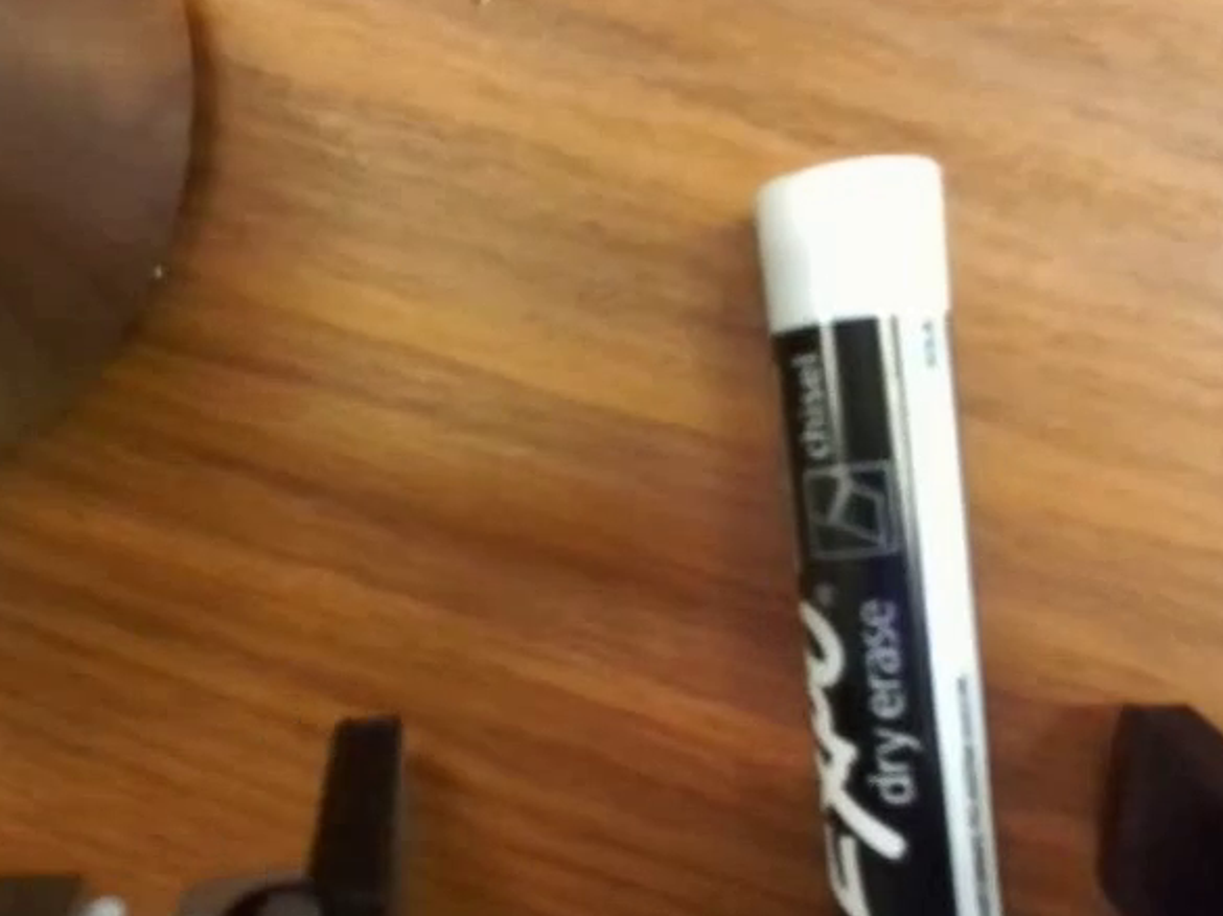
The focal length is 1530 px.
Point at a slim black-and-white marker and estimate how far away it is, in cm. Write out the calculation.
Location: (849, 216)
Opposite edges: (805, 633), (975, 619)
Size in pixels = sqrt((975 - 805)^2 + (633 - 619)^2) = 171 px
Actual size ≈ 1.7 cm
Depth = focal length * actual size / size in pixels = 1530 * 1.7 / 171 = 15.2 cm
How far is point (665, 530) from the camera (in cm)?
17.9
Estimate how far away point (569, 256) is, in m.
0.179
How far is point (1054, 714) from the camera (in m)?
0.175
